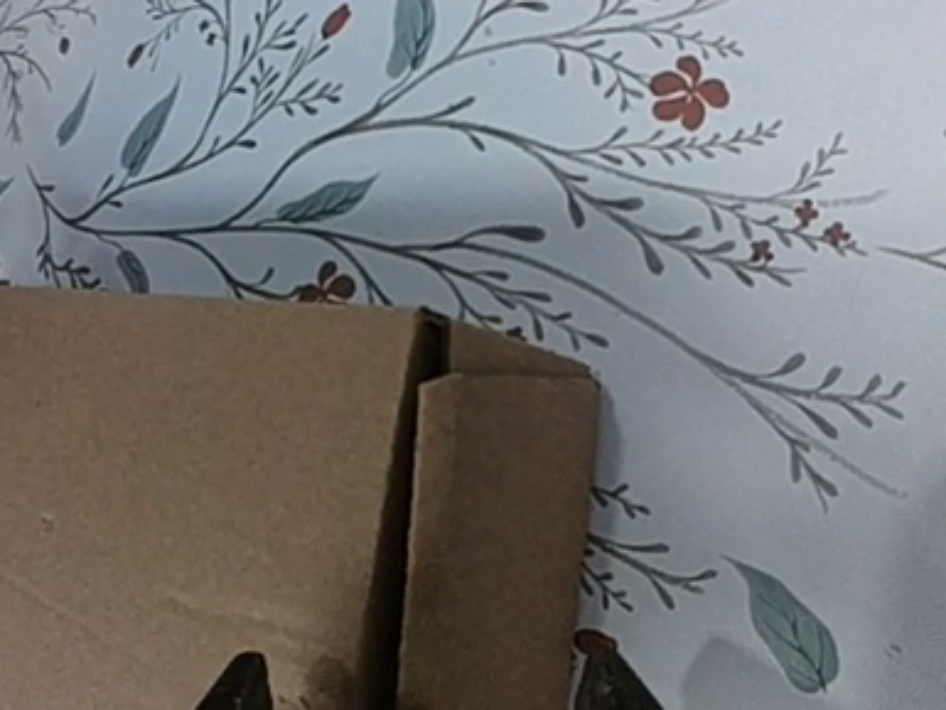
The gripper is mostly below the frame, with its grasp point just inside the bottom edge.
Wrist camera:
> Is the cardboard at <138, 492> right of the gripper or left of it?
left
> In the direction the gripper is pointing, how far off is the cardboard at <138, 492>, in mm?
39 millimetres
